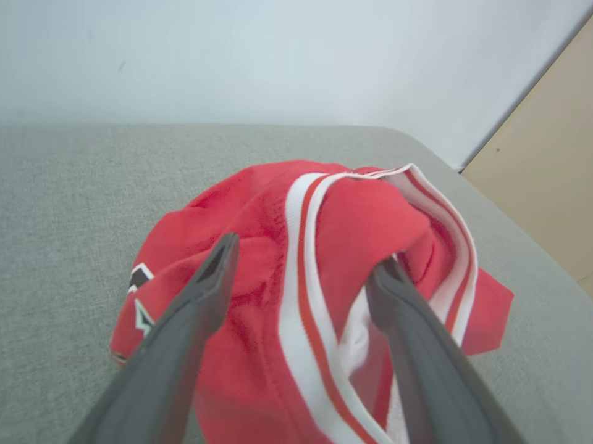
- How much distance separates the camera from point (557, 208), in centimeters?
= 96.5
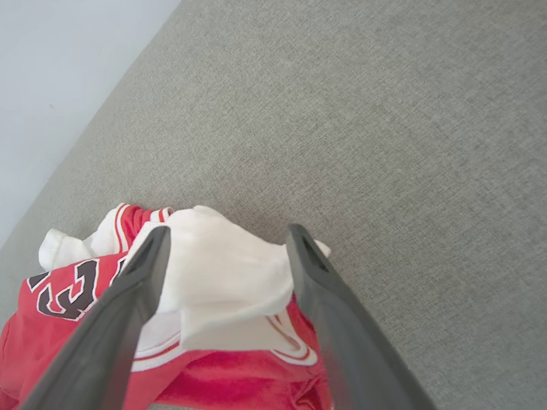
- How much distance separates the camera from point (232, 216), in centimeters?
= 20.2
